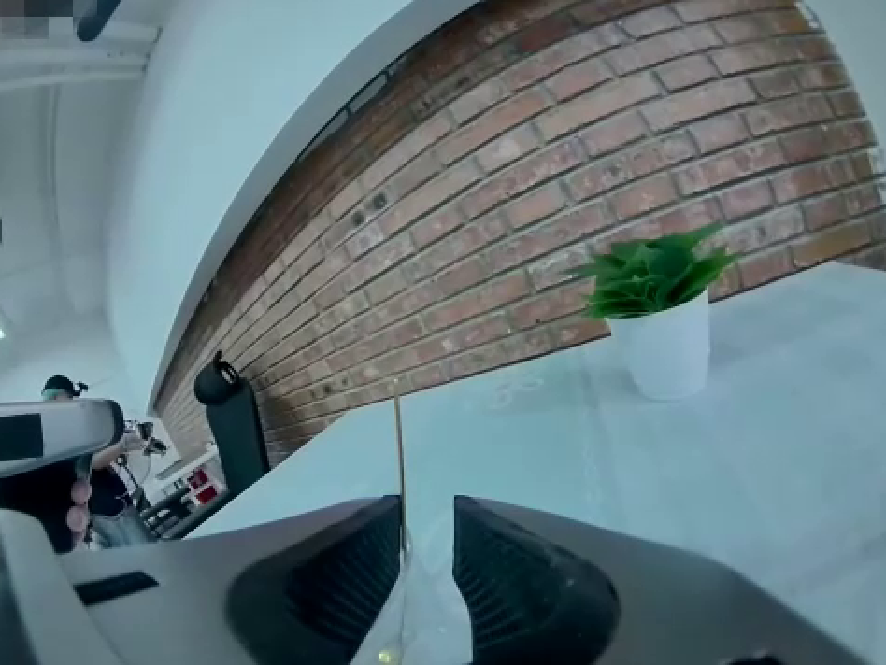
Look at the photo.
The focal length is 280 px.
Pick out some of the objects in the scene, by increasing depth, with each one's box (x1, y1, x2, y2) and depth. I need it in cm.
- green potted plant: [574, 224, 735, 400], 19.3 cm
- black office chair: [163, 351, 269, 540], 94.2 cm

